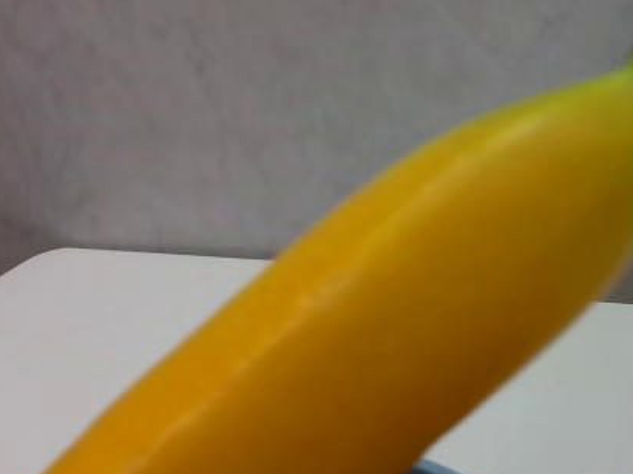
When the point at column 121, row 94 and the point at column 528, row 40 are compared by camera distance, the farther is the point at column 121, row 94.
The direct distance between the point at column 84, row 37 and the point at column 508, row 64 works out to 33 cm.
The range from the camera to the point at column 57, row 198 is 82 cm.
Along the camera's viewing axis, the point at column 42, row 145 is 80 cm out.
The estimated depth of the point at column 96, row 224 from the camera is 82 cm.
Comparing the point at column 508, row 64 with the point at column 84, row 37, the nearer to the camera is the point at column 508, row 64.
